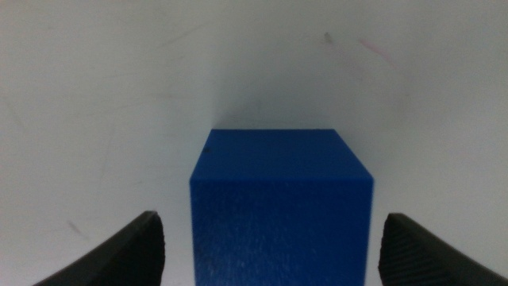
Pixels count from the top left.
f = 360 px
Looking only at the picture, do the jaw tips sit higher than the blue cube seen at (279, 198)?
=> No.
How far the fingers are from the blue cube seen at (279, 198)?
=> 3 cm.
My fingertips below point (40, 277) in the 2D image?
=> No.
